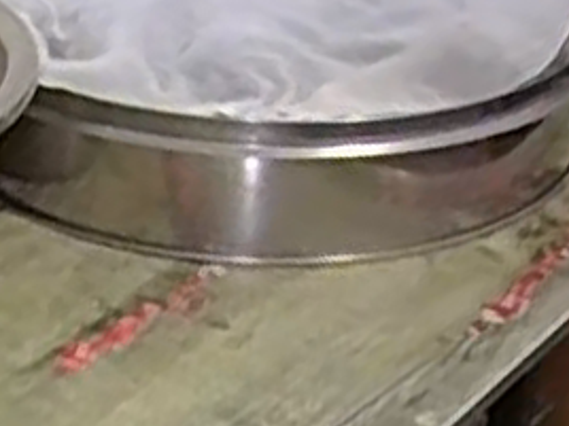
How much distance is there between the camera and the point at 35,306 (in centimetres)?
88.1

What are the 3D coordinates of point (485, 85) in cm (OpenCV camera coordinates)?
(13.3, -8.5, 99.2)

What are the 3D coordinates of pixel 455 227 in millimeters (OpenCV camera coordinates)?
(117, 10, 1018)

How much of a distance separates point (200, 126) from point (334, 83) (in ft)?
0.35

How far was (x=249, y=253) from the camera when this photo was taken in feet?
3.21

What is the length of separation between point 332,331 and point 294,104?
14.5cm

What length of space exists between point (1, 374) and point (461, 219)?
1.168ft

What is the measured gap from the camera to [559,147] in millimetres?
1129

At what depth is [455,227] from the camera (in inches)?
40.06

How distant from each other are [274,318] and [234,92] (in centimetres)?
16.4

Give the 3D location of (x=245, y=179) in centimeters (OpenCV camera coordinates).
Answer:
(-2.5, -2.2, 94.2)

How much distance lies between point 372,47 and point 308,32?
1.74 inches

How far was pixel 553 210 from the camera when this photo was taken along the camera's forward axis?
1057 millimetres

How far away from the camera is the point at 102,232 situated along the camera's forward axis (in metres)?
0.98

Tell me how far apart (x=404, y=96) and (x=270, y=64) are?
0.09m

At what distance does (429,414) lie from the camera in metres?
0.84

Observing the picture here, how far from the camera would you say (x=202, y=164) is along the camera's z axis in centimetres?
93.0

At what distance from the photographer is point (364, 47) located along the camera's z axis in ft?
3.26
